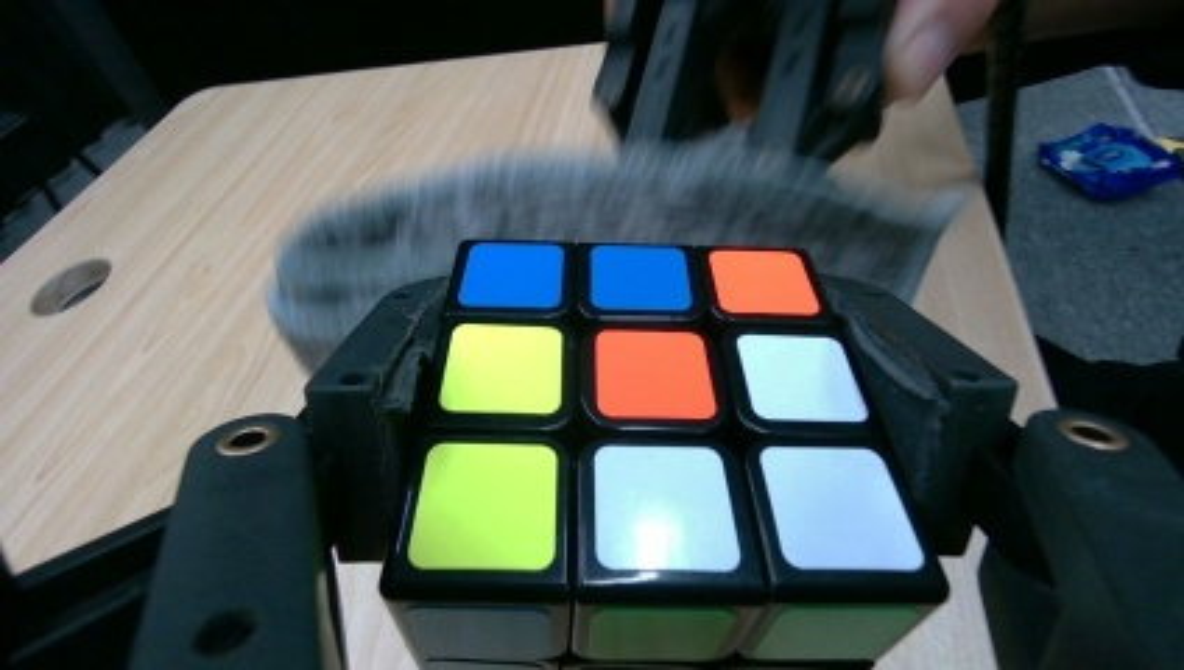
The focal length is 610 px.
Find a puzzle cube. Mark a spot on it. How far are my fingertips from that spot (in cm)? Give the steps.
Where the fingertips would meet: pixel (646, 346), depth ~ 11.2 cm
Puzzle cube: pixel (657, 406), depth ~ 8.0 cm
Ahead = object depth - fingertip depth = 8.0 - 11.2 = -3.2 cm
Right of the fingertips ~ -0.1 cm
Down from the fingertips ~ 0.7 cm
Total distance = sqrt(ahead**2 + right**2 + down**2) = sqrt((-3.2)**2 + (-0.1)**2 + 0.7**2) = 3.3 cm
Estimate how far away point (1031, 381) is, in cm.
21.6
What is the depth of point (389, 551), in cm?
6.7
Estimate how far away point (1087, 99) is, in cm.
136.1
